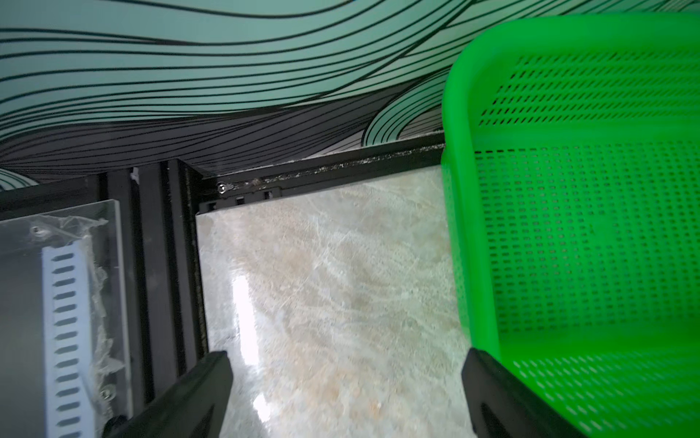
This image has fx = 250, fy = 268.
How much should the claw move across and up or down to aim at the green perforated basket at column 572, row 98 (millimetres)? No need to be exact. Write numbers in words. two hundred millimetres right, eighty-two millimetres up
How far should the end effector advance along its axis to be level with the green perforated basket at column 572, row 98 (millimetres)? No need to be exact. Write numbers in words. one hundred seventy-seven millimetres
